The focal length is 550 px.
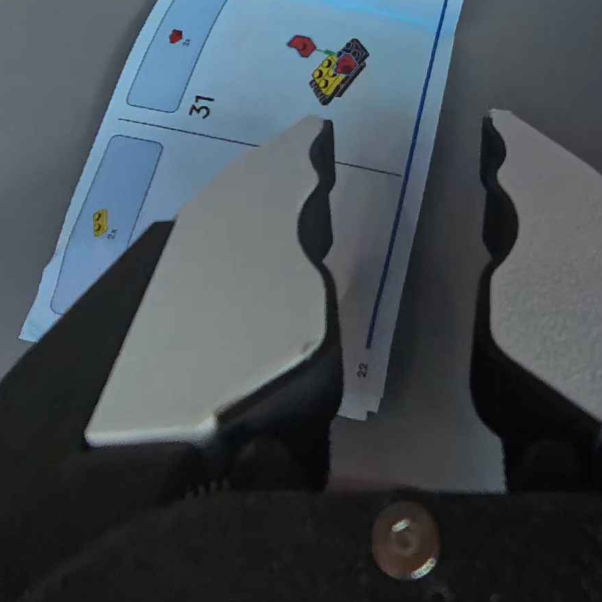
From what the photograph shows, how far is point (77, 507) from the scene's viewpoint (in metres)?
0.067

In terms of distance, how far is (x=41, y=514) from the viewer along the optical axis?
0.068 metres

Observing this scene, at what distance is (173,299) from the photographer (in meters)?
0.085

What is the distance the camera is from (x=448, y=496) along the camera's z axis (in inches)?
2.29

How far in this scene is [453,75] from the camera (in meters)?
0.182

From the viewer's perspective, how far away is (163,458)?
0.228 ft

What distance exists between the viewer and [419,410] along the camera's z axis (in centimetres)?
17.2
